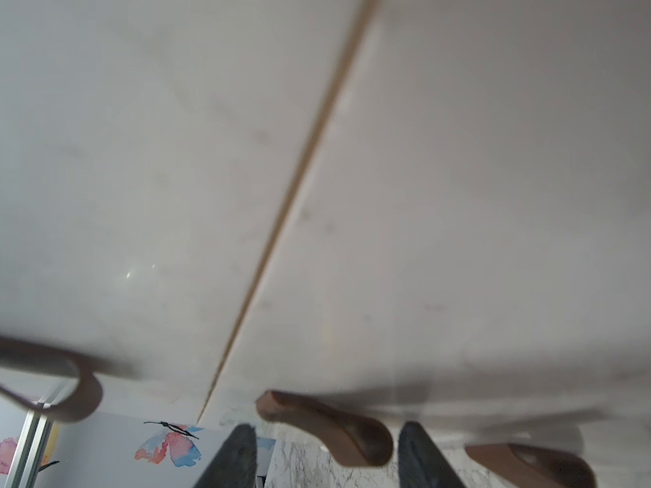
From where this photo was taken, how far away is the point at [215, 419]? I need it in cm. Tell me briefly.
12.5 centimeters.
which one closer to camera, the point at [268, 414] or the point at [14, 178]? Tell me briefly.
the point at [14, 178]
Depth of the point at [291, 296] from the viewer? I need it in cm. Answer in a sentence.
The camera is 4.9 centimeters from the point at [291, 296].
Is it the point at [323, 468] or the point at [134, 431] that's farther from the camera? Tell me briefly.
the point at [134, 431]
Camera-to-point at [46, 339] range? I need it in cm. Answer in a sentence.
I'd say 6.7 centimeters.
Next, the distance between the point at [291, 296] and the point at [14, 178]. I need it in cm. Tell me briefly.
~3.5 centimeters
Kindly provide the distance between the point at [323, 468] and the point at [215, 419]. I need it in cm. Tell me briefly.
Just about 29.7 centimeters.
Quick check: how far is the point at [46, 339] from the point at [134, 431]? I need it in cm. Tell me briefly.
Best guess: 66.0 centimeters.
